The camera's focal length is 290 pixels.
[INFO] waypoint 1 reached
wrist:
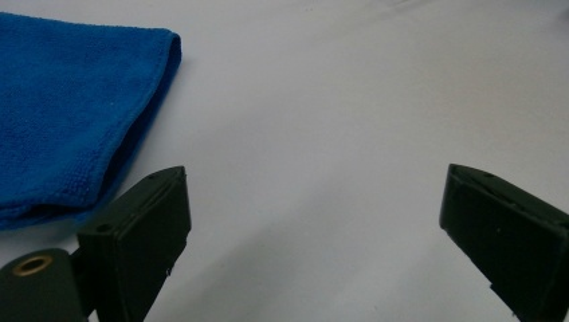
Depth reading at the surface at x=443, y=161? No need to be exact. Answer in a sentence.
Along the camera's viewing axis, the surface at x=443, y=161 is 7 inches out.
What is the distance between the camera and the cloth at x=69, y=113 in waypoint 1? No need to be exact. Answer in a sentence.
The camera depth at the cloth at x=69, y=113 in waypoint 1 is 6 inches.
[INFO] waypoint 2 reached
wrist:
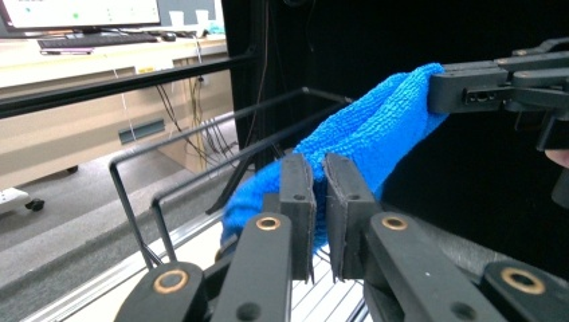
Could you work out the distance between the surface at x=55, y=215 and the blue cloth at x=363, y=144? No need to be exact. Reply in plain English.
Straight-line distance, the surface at x=55, y=215 to the blue cloth at x=363, y=144: 67 inches.
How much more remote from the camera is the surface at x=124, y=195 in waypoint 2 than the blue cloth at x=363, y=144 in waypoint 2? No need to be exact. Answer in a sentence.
From the camera, the surface at x=124, y=195 in waypoint 2 is more distant than the blue cloth at x=363, y=144 in waypoint 2 by 2 inches.
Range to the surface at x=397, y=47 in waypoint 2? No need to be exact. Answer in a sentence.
The surface at x=397, y=47 in waypoint 2 appears at a camera distance of 41 inches.
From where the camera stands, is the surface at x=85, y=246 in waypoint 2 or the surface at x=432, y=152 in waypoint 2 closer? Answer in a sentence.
Out of the surface at x=85, y=246 in waypoint 2 and the surface at x=432, y=152 in waypoint 2, closest to the camera is the surface at x=432, y=152 in waypoint 2.
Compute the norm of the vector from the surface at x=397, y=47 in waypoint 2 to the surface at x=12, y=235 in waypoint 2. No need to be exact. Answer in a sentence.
The Euclidean distance from the surface at x=397, y=47 in waypoint 2 to the surface at x=12, y=235 in waypoint 2 measures 70 inches.
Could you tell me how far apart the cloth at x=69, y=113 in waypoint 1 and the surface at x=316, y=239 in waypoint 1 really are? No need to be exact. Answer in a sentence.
The estimated distance from the surface at x=316, y=239 in waypoint 1 to the cloth at x=69, y=113 in waypoint 1 is 6 inches.
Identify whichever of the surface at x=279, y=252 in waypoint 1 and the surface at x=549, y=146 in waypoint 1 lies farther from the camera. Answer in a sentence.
Given the surface at x=279, y=252 in waypoint 1 and the surface at x=549, y=146 in waypoint 1, the farther one from the lens is the surface at x=549, y=146 in waypoint 1.
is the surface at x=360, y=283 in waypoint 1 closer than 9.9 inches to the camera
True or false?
true
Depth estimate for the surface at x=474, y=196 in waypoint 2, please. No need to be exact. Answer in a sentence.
Looking through the camera, the surface at x=474, y=196 in waypoint 2 is about 40 inches away.
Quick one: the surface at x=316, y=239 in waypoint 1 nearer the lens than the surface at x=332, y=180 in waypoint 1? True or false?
true
